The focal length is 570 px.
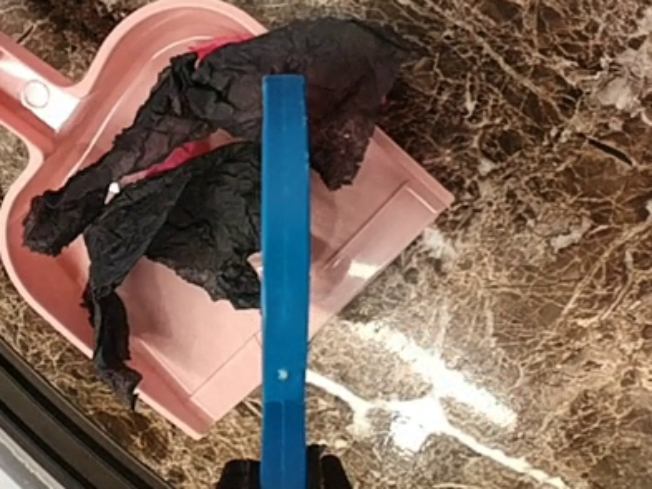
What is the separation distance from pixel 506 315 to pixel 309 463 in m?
0.12

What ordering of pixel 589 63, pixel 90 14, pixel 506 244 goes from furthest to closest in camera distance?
pixel 90 14
pixel 506 244
pixel 589 63

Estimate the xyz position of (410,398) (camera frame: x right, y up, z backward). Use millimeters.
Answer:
(32, -58, -208)

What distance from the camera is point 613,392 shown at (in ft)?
0.62

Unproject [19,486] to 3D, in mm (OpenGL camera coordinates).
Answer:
(-177, -148, -283)

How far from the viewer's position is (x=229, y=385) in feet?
0.72

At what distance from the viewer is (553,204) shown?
0.18 metres

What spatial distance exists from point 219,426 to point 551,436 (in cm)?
13.5

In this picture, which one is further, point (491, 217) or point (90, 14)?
point (90, 14)

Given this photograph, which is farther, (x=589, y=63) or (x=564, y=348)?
(x=564, y=348)

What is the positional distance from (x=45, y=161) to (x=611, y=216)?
0.20 m

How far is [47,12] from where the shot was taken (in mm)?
214

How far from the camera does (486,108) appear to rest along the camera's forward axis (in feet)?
0.59

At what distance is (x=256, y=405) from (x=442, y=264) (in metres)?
0.10

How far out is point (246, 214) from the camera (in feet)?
0.56

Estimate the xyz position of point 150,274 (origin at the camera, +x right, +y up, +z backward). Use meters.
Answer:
(-0.068, -0.012, -0.215)

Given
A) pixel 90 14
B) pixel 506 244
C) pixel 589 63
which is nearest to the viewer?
pixel 589 63

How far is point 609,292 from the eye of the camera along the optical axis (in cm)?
18.1

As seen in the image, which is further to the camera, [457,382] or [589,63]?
[457,382]

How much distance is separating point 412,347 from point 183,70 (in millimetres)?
124

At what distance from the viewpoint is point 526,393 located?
7.73 inches

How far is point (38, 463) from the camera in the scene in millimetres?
274

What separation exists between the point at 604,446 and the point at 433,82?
15.0 cm
